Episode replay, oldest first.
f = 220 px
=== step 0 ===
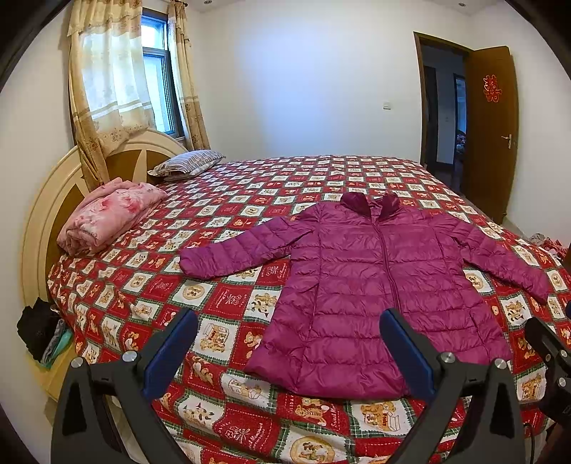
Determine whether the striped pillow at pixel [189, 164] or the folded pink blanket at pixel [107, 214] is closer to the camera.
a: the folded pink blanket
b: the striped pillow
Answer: a
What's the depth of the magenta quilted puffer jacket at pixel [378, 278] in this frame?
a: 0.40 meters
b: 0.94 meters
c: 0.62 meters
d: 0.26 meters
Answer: a
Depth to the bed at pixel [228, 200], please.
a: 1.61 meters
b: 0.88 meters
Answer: b
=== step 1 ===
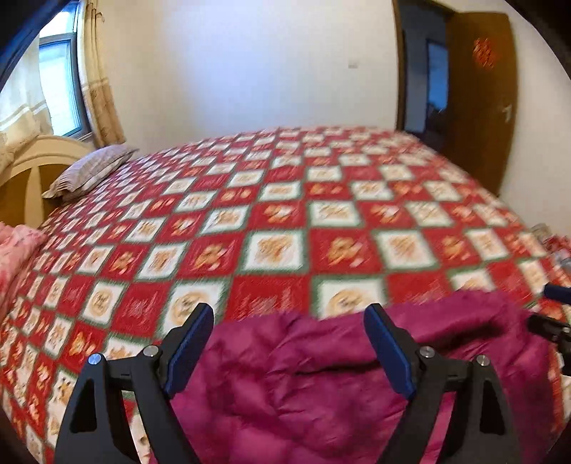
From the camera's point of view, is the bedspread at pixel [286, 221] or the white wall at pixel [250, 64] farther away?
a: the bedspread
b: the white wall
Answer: b
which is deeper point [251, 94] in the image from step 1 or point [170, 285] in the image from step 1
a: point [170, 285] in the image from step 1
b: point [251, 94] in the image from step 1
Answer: b
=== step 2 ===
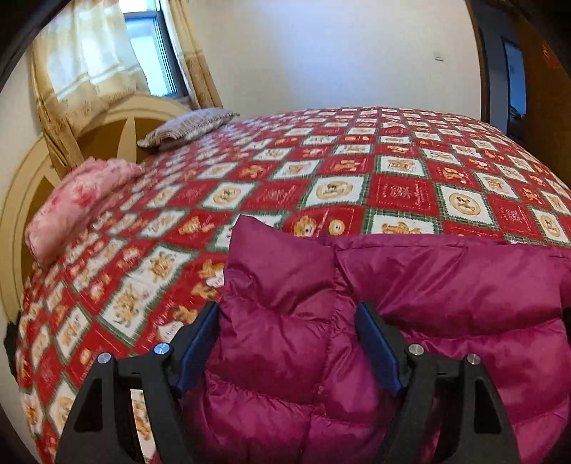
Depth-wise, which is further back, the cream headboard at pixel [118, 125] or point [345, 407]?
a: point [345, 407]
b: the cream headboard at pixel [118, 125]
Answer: b
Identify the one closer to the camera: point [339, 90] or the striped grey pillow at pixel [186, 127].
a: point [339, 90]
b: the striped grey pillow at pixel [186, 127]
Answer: b
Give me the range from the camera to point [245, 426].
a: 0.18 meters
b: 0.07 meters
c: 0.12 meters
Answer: b
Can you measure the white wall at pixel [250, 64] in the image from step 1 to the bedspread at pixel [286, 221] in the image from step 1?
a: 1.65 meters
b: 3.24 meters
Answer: a
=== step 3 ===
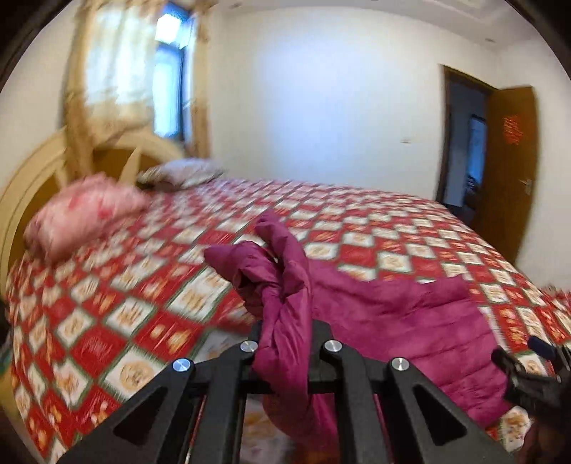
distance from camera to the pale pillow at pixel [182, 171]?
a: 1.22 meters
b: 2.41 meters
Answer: a
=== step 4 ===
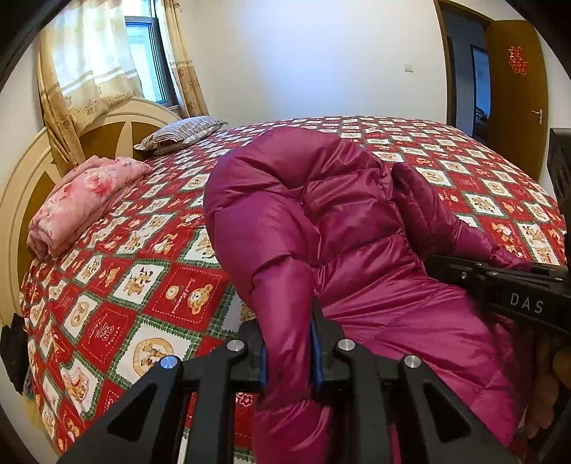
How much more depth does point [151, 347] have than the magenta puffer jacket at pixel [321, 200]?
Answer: 0.03 meters.
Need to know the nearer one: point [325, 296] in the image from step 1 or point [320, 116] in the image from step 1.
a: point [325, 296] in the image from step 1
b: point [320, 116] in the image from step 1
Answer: a
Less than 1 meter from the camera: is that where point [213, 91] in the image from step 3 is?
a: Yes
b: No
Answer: b
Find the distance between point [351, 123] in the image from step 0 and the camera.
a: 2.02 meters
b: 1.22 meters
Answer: a
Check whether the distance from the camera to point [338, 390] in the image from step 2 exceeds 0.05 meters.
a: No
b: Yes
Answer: b
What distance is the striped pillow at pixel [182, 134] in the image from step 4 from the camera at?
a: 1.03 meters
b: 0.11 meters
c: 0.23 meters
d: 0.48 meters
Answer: a
